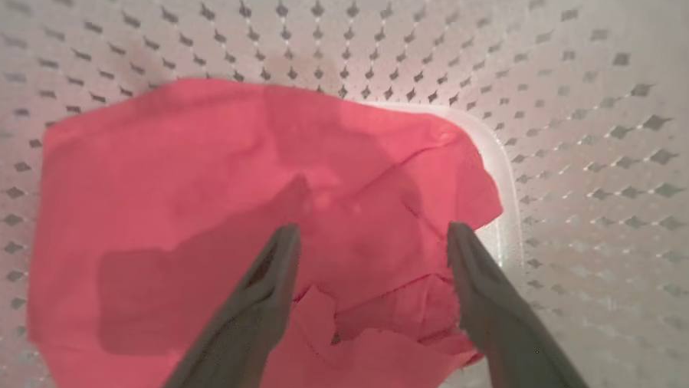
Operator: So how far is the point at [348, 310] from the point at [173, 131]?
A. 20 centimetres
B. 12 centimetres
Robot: B
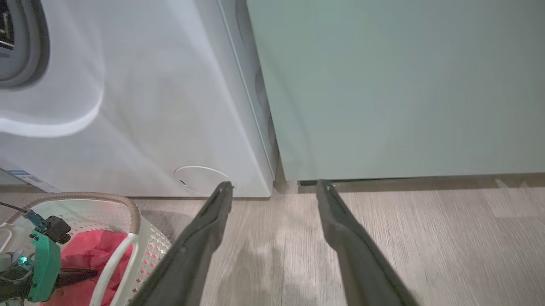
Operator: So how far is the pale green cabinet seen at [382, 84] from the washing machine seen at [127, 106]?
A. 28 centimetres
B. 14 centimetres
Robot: A
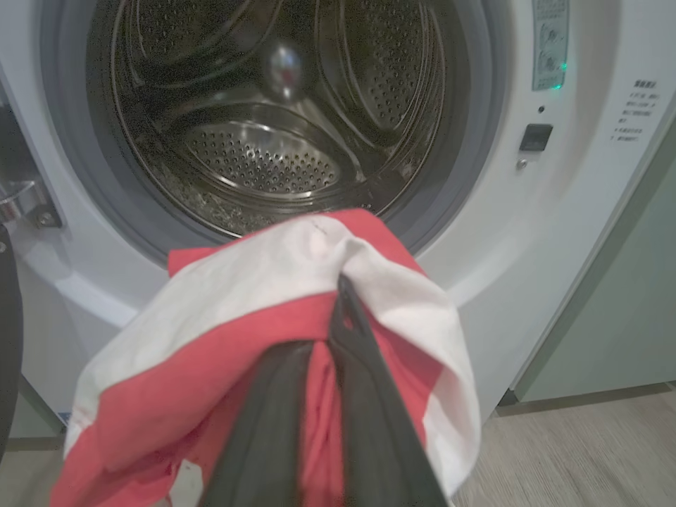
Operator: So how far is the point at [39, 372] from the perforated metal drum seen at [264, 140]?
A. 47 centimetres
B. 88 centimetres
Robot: A
